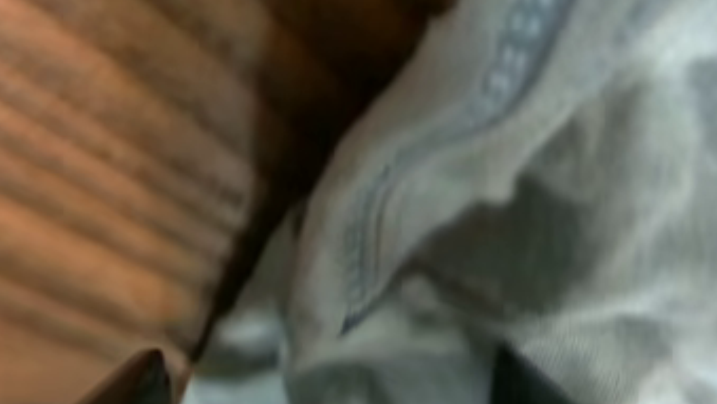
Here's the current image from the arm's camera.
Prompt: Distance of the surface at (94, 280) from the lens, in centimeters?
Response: Roughly 8.7 cm

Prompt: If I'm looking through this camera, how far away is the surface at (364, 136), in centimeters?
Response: Roughly 7.3 cm

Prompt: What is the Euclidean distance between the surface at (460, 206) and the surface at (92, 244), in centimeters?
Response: Roughly 4.4 cm

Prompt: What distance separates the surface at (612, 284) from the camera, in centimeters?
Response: Roughly 8.7 cm

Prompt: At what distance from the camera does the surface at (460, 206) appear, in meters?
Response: Roughly 0.080 m

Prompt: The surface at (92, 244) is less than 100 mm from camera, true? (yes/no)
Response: Yes

